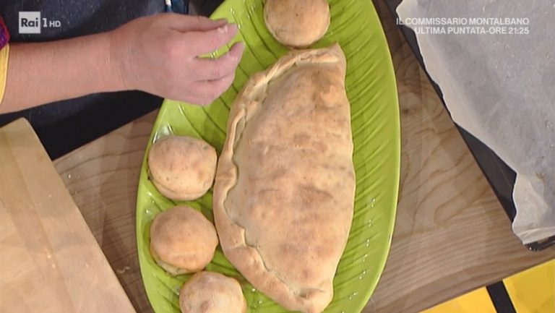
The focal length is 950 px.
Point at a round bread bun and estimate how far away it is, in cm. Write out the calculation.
Position in the image: (182, 240)
Endpoints: (159, 213), (204, 267)
Size in the image = √((204 - 159)² + (267 - 213)²) = 70 px
Actual size ≈ 7.7 cm
Depth = focal length · actual size / size in the image = 950 · 7.7 / 70 = 104.5 cm
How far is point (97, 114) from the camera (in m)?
1.21
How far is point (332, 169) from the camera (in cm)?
104.9
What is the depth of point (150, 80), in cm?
102.5
